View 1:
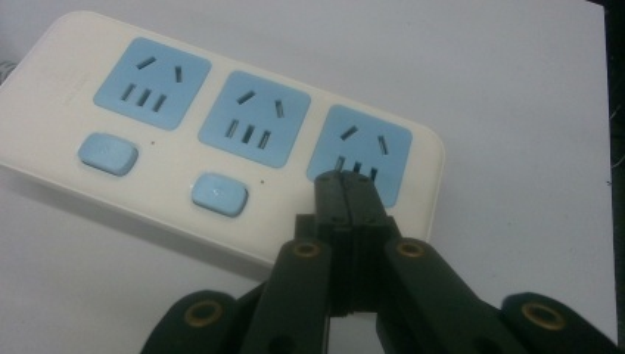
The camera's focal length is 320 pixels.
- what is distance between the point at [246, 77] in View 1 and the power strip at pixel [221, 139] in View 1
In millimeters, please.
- 28 mm.
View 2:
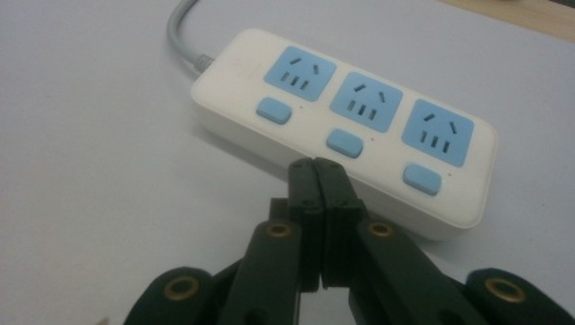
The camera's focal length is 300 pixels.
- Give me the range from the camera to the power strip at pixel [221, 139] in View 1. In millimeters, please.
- 116 mm.
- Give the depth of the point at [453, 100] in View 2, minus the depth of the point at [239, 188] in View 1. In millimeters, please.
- 97 mm.
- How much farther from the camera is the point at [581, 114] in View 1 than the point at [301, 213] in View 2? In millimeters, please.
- 93 mm.
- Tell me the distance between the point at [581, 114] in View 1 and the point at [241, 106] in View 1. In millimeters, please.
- 180 mm.
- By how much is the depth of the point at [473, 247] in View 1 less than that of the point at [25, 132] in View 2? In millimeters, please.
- 39 mm.
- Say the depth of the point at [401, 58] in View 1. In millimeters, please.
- 173 mm.
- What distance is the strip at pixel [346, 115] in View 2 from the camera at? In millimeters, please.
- 160 mm.
